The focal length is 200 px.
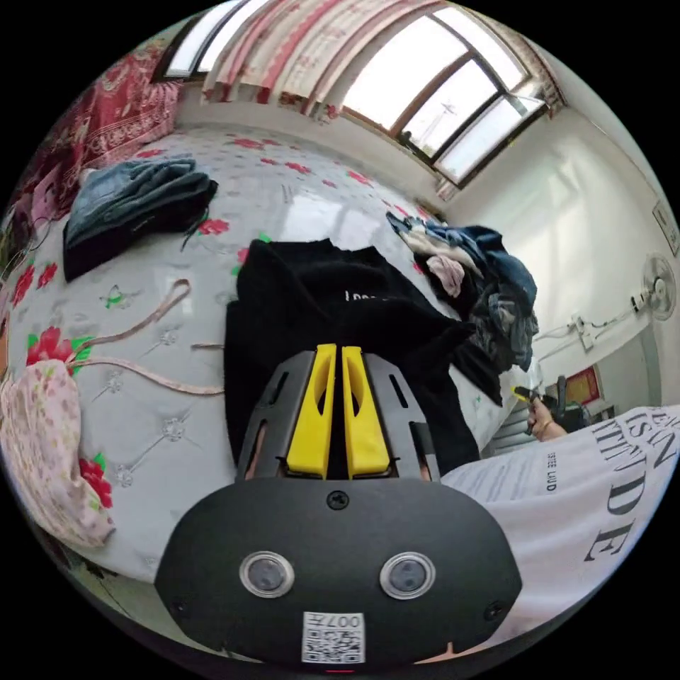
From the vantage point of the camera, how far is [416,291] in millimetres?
878

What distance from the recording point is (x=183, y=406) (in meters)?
0.313

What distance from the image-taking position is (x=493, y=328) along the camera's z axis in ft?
3.238

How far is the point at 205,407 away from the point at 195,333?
0.170m

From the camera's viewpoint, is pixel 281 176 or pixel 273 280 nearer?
pixel 273 280

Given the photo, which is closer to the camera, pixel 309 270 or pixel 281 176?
pixel 309 270

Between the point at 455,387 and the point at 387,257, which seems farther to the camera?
the point at 387,257

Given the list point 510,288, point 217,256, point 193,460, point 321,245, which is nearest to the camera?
point 193,460

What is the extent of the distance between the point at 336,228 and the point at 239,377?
2.648ft

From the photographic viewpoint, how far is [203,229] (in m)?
0.504

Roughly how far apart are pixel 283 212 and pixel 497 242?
4.102 feet

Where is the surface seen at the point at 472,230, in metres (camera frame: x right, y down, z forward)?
(0.882, -0.781, 1.047)

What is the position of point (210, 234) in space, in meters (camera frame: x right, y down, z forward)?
(-0.437, -0.368, 0.511)

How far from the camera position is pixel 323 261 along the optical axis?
0.646m

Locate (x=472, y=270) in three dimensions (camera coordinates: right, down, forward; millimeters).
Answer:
(802, -469, 1033)

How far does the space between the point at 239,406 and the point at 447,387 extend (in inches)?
25.95

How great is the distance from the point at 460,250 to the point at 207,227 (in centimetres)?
131.5

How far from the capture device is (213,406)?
1.139 feet

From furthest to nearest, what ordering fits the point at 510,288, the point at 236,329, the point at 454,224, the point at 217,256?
the point at 454,224
the point at 510,288
the point at 217,256
the point at 236,329

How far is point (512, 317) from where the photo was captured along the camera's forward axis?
906 millimetres

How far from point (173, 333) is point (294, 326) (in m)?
0.291

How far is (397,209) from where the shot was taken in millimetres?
1536

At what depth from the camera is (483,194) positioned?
6.139 feet
